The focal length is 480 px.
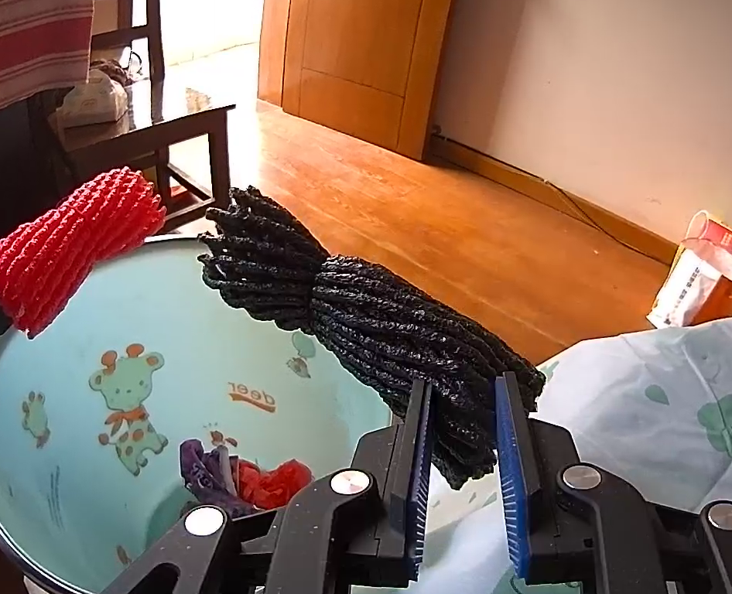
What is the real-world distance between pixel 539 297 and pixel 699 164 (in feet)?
2.379

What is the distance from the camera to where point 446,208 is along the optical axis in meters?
1.564

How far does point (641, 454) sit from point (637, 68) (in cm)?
150.5

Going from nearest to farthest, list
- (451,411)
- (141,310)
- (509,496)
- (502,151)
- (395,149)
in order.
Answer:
(509,496), (451,411), (141,310), (502,151), (395,149)

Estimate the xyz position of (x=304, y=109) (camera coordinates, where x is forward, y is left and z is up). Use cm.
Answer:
(206.2, 30.5, 84.5)

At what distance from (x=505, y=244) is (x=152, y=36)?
1.210m

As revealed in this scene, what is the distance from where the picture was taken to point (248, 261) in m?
0.159

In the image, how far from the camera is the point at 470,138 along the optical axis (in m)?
1.747

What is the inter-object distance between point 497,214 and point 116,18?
60.62 inches

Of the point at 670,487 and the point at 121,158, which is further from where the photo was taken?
the point at 121,158

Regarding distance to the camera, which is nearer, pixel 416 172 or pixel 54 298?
pixel 54 298

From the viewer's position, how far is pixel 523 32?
140.4 cm

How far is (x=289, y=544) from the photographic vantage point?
0.212ft

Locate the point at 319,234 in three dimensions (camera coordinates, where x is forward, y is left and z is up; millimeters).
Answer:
(1388, 139, 179)

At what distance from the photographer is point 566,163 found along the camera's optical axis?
1.541 metres

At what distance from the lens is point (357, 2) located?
5.309ft

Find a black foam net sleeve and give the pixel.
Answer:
(379, 322)

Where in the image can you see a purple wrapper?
(205, 465)

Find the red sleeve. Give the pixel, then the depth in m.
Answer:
[70, 244], 0.166 m

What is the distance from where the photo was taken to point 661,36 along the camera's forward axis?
1110 mm
